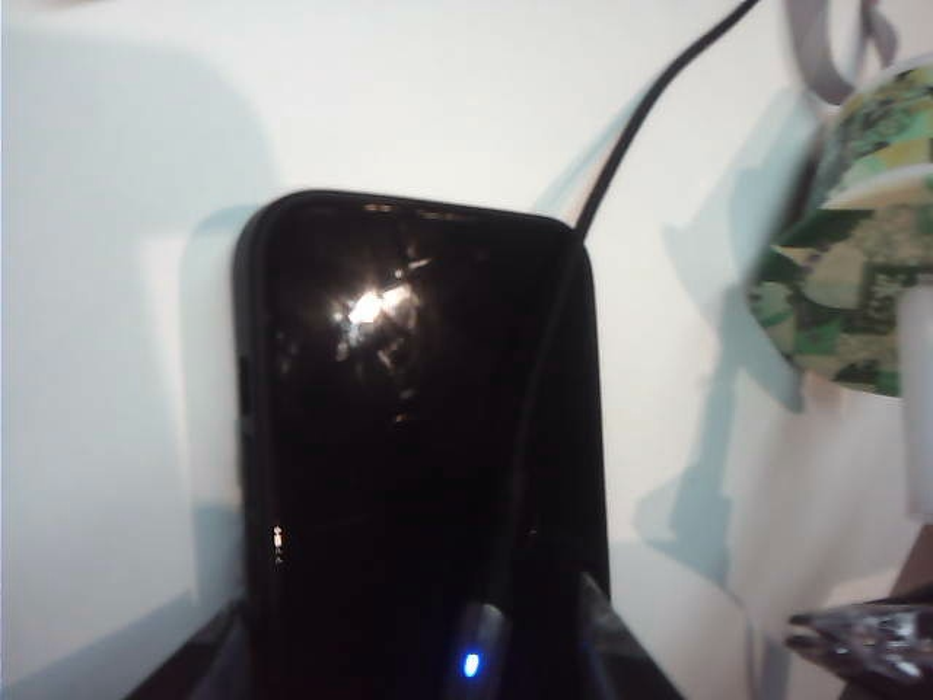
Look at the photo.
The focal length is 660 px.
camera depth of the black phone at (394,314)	11.7 cm
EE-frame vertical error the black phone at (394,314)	up: 2.8 cm
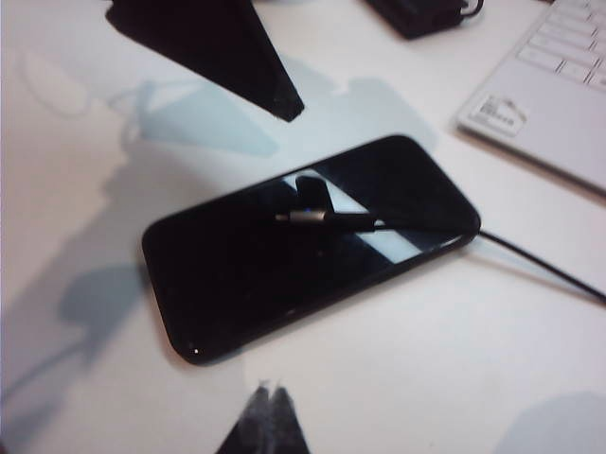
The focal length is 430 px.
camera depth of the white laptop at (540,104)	27.6 cm
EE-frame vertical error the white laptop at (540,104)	up: 0.3 cm
